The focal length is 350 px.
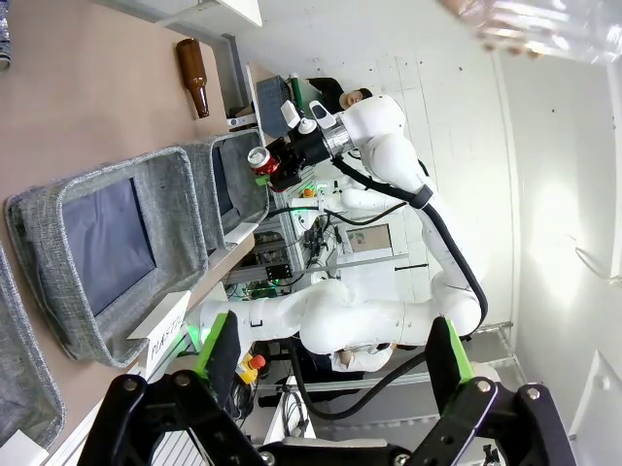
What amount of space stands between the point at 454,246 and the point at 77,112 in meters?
0.718

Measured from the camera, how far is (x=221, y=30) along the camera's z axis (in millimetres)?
2852

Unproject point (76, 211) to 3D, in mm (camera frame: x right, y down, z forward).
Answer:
(-321, -37, 408)

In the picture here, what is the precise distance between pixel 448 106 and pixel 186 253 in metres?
2.991

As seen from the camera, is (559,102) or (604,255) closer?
(604,255)

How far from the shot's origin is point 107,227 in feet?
1.534

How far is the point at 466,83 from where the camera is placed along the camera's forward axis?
9.107 ft

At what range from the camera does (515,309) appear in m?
3.273

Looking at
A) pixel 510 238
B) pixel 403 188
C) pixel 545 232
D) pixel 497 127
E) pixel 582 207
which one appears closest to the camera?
pixel 403 188

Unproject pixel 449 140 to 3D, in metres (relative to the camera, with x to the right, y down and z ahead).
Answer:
(1.270, -0.897, 2.976)

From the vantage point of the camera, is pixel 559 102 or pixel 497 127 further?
pixel 497 127

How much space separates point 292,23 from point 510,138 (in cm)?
231.8

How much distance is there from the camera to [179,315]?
50.6cm

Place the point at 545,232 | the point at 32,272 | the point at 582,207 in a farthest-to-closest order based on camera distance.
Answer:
the point at 545,232 → the point at 582,207 → the point at 32,272

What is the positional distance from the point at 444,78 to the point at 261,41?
1.762 metres

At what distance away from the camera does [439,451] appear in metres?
0.069

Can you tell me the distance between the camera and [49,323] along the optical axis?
33.5 cm

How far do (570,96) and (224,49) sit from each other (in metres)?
2.990

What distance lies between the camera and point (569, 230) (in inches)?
82.39

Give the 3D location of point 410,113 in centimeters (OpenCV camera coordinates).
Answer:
(90.6, -113.6, 297.9)

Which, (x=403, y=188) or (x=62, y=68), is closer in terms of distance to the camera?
(x=62, y=68)

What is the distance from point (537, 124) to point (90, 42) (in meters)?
2.887

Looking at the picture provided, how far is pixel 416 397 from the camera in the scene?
3.160 meters
